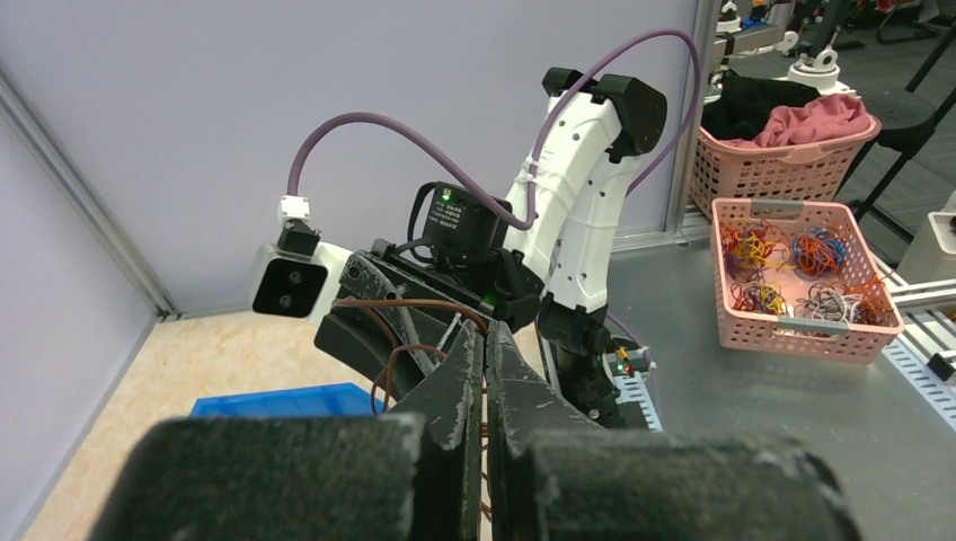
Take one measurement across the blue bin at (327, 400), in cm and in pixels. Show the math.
True size ≈ 22.0 cm
Edge pixels: (195, 404), (368, 399)
Size in the image = √((368 − 195)² + (404 − 399)²) = 173 px
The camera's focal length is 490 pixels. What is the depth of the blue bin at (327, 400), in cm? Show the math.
Depth = focal length × true size / size in the image = 490 × 22.0 / 173 = 62.3 cm
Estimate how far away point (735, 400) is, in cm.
65.5
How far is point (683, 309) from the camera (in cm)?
79.1
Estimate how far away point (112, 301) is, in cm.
85.9
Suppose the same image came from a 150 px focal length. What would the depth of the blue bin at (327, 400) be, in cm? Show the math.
Depth = focal length × true size / size in the image = 150 × 22.0 / 173 = 19.1 cm
